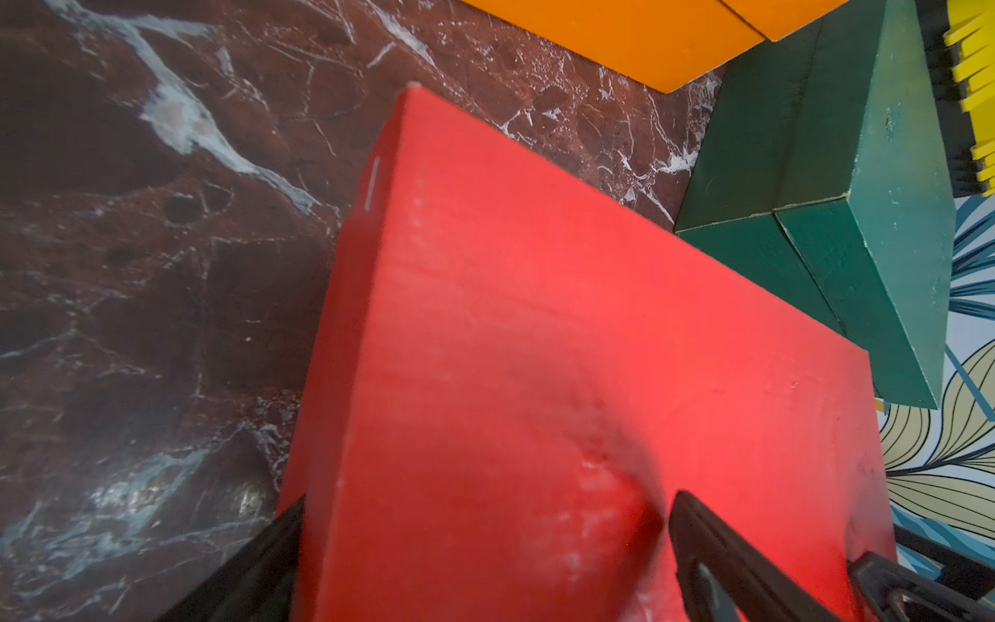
Prompt: How far apart sideways are the gripper tips and the green shoebox located at [820, 197], and in what direction? Answer in a sentence.
Response: Compared with the fingertips, the green shoebox located at [820, 197] sits off to the side by 0.21 m to the right.

Prompt: does the gripper need to shift right to line up with the red shoebox located at [554, 372]
Response: yes

